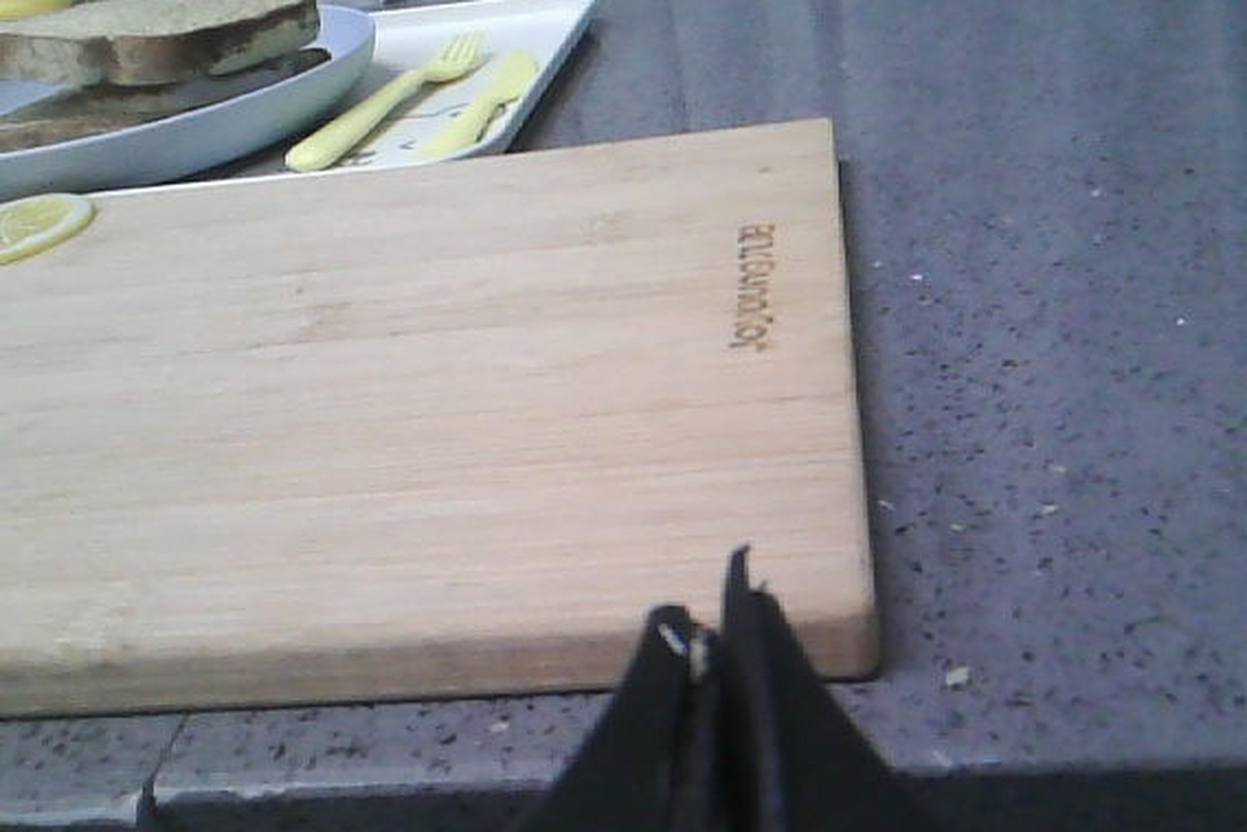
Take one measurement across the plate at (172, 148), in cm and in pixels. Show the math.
True span ≈ 15.4 cm
Edges: (42, 192), (374, 39)
Span in the image = √((374 - 42)² + (192 - 39)²) = 366 px
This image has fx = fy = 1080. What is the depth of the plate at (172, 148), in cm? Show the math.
Depth = focal length · true span / span in the image = 1080 · 15.4 / 366 = 45.4 cm
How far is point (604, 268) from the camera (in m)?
0.302
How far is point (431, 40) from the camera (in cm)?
61.4
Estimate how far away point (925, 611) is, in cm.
19.8
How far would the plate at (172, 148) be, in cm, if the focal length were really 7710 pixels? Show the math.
Depth = focal length · true span / span in the image = 7710 · 15.4 / 366 = 324.4 cm
